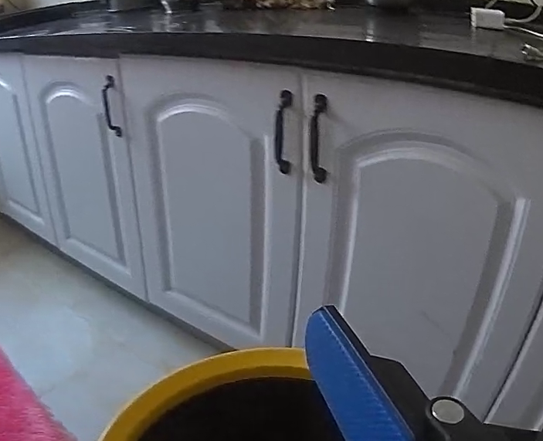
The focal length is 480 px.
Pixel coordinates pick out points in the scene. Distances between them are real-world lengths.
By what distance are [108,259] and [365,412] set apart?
1151 mm

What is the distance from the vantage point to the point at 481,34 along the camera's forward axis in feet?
2.148

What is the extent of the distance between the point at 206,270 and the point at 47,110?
0.567 metres

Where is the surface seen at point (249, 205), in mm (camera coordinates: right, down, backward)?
(-38, -25, -804)

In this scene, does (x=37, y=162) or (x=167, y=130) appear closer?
(x=167, y=130)

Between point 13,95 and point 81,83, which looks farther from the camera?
point 13,95

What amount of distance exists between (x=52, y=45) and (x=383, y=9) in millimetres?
725

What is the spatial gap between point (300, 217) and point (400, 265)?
17.7 centimetres

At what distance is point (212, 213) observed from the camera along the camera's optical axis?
869 mm

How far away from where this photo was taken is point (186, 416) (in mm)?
398

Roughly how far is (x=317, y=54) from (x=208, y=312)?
61.0 cm

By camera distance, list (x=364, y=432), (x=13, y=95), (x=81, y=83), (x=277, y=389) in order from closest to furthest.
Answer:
1. (x=364, y=432)
2. (x=277, y=389)
3. (x=81, y=83)
4. (x=13, y=95)

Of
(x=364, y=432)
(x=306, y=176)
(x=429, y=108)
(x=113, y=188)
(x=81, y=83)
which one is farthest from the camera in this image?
(x=113, y=188)

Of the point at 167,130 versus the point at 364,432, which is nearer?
the point at 364,432

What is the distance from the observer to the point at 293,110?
674 millimetres

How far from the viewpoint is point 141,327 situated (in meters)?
1.180

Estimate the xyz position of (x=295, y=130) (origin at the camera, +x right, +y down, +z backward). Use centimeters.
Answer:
(3.7, -12.9, -68.8)

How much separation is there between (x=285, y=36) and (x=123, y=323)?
34.67 inches

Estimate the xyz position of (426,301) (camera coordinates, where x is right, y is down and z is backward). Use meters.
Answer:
(0.237, 0.120, -0.678)

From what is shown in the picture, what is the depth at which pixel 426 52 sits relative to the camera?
0.511 meters

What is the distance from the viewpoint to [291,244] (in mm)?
786

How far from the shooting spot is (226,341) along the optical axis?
1004mm

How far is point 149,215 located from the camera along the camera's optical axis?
0.976 metres
